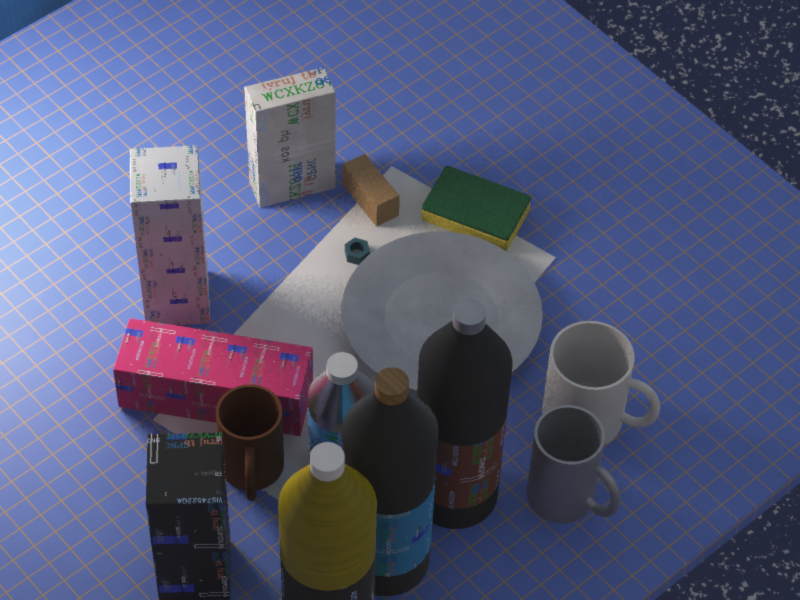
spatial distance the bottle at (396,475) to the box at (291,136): 0.53 metres
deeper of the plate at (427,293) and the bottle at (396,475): the plate
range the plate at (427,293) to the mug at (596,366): 0.21 metres
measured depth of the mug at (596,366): 2.24 metres
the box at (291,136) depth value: 2.33 metres
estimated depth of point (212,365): 2.19 metres
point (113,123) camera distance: 2.48 metres
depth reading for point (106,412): 2.24 metres
